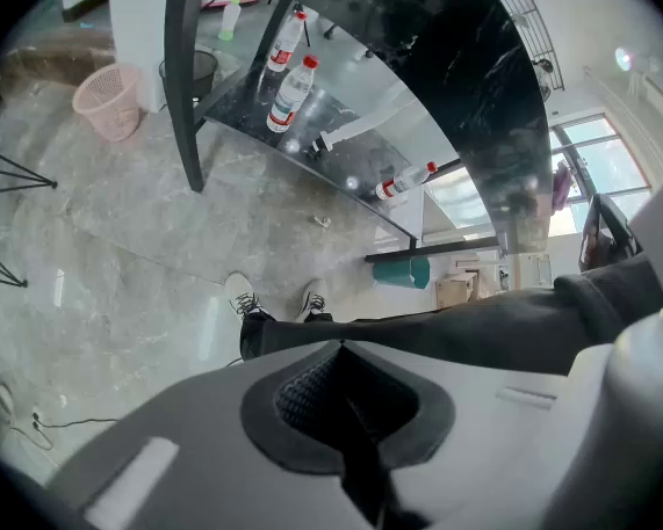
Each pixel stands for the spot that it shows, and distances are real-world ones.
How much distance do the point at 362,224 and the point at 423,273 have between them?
452 mm

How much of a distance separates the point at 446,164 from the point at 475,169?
0.62 m

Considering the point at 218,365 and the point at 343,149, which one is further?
the point at 218,365

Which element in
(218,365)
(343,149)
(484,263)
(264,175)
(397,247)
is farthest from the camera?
(484,263)

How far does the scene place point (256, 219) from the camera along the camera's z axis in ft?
2.28

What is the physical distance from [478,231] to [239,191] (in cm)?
152.0

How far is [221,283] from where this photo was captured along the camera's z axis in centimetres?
61.9

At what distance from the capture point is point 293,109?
322 mm

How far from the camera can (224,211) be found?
2.054 ft

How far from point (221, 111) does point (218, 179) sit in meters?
0.34

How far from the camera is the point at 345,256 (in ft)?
3.11

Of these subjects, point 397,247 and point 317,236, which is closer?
point 317,236

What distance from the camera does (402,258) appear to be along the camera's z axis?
0.81 meters

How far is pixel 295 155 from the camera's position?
433mm

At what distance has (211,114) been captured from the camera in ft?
1.00

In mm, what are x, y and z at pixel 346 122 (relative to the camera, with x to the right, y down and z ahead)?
(52, -535, 538)

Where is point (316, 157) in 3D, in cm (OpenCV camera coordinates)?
(-4.8, -32.2, 46.9)
